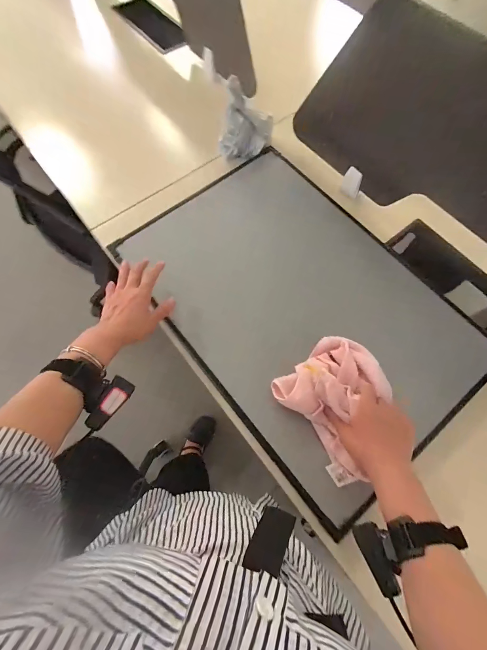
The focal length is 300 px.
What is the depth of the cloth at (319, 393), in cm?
46.3
